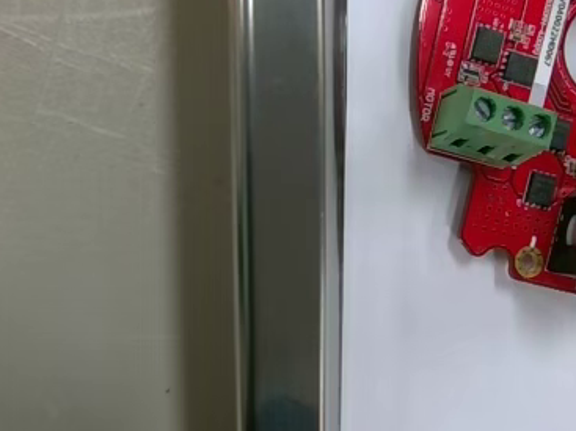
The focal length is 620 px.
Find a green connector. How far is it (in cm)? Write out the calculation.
Position in the image: (466, 123)
Edge pixels: (436, 114), (548, 144)
Span in the image = sqrt((548 - 436)^2 + (144 - 114)^2) = 116 px
Real span ≈ 2.0 cm
Depth = focal length * real span / span in the image = 620 * 2.0 / 116 = 10.7 cm
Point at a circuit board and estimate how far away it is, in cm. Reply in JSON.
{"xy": [477, 0], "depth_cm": 11.1}
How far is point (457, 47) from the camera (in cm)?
11.1
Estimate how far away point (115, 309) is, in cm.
10.1
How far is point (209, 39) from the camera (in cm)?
10.1
